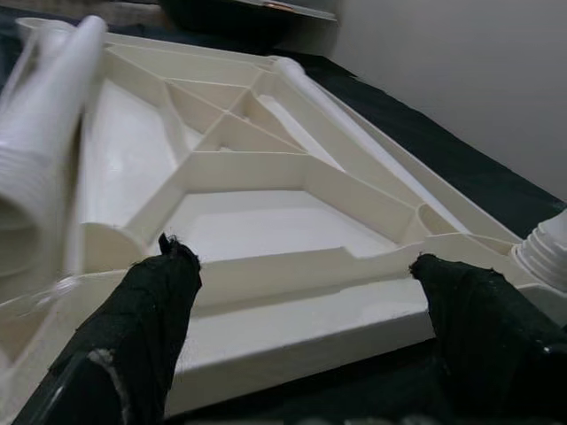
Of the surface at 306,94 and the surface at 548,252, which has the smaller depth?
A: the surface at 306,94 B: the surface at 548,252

B: the surface at 548,252

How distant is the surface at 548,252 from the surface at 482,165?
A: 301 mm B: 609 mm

A: 301 mm

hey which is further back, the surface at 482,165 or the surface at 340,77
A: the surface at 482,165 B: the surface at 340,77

B: the surface at 340,77

